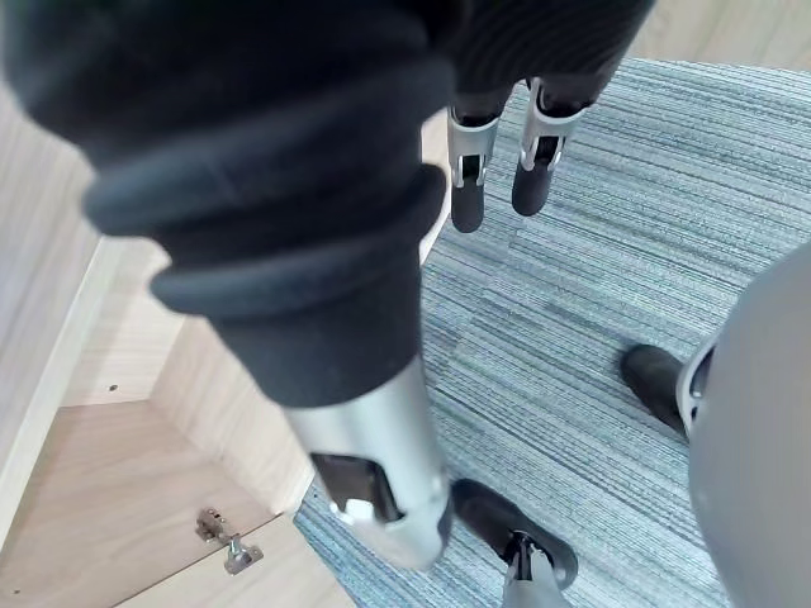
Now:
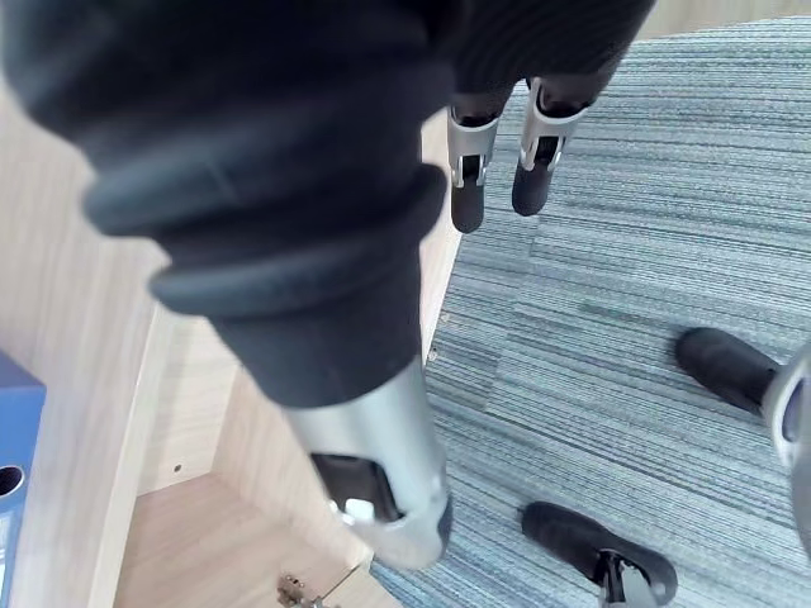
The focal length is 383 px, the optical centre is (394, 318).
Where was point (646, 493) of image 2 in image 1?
[566, 487]
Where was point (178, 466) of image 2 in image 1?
[113, 386]
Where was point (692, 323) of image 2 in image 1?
[642, 340]
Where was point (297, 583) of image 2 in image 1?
[218, 517]
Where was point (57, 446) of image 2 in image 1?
out of view
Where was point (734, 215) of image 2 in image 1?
[702, 248]
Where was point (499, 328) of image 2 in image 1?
[466, 311]
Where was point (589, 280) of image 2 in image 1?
[559, 281]
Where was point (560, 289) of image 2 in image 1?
[530, 284]
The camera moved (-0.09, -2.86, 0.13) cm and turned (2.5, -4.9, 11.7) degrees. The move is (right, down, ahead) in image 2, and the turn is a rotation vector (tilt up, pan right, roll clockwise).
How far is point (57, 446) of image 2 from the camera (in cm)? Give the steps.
In image 1: out of view, so can't triangulate
Estimated depth ≈ 28.4 cm
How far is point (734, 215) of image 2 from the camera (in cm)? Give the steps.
In image 1: (702, 248)
Lens distortion: small
With the camera's turn undone = (702, 248) rotated by (-2.5, 4.9, -11.7) degrees = (735, 192)
Shift in y = 192 − 215 = -23 px
Pixels from centre = 192 − 318 = -126 px
Depth = (focal length × move down − pixels from centre × move ahead) ÷ shift = (383 × (-2.86) − (-126) × 0.13) ÷ (-23) = (-1095.38 − (-16.38)) ÷ (-23) = -1079 ÷ (-23) = 46.9 cm
